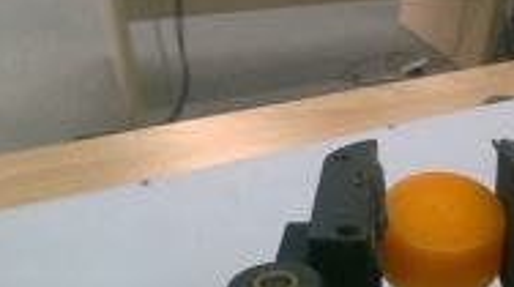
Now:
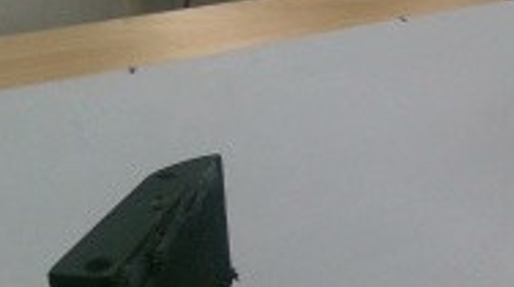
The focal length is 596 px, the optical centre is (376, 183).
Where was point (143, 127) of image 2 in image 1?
[157, 237]
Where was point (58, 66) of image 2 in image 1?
[76, 178]
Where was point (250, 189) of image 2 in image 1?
out of view
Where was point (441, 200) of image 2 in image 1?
out of view
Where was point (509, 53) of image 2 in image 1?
[489, 156]
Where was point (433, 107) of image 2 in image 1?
hidden
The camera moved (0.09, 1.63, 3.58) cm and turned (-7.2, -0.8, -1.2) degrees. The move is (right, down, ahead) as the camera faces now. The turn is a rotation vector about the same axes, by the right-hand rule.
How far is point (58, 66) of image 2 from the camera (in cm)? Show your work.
Match in image 1: (76, 178)
Lens distortion: small
Corrected for the turn = (76, 178) rotated by (7.2, 0.8, 1.2) degrees = (84, 97)
Shift in y = 97 - 66 = 31 px
Pixels from centre = 97 - 183 = -86 px
Depth = (focal length * move down - pixels from centre * move ahead) / shift = (596 * 1.63 - (-86) * 3.58) / 31 = (971.48 - (-307.88)) / 31 = 1279.36 / 31 = 41.3 cm
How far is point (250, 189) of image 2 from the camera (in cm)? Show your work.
Match in image 1: out of view, so can't triangulate
Depth ≈ 31.0 cm
